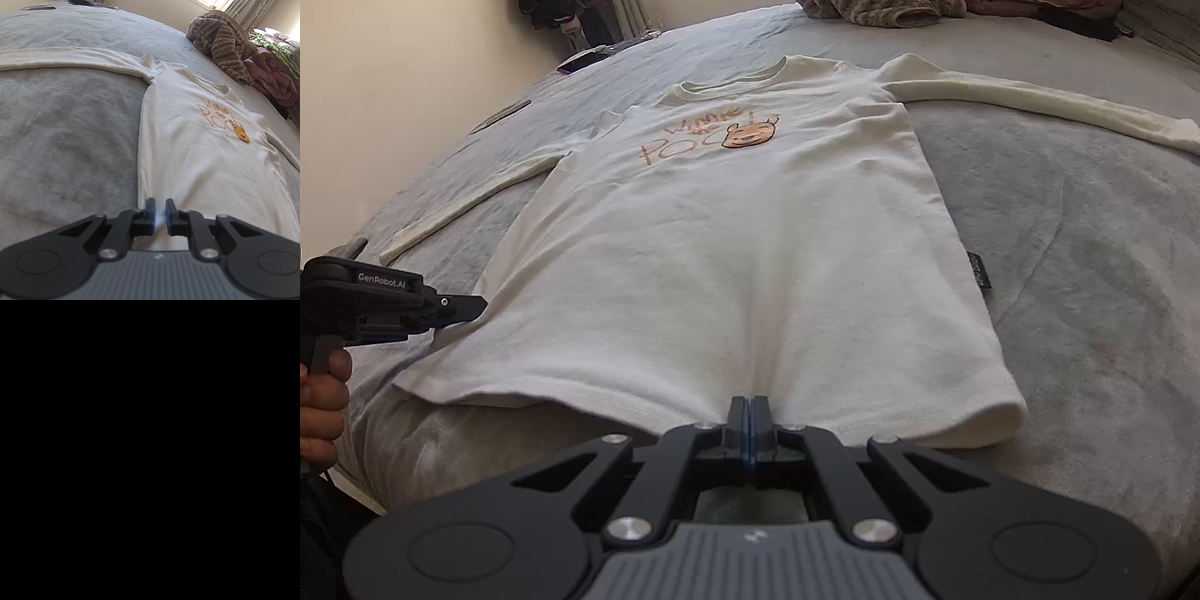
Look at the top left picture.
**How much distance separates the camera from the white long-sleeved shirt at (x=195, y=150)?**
226 mm from the camera.

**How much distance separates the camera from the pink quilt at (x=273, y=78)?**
872 mm from the camera.

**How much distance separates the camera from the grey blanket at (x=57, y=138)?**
157 mm from the camera.

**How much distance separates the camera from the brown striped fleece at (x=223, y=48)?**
714 mm from the camera.

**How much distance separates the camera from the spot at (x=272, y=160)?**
335 mm from the camera.

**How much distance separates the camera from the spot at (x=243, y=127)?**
360 mm from the camera.

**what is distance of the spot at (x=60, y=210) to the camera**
117 mm.

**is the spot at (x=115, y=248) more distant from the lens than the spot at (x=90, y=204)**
No.

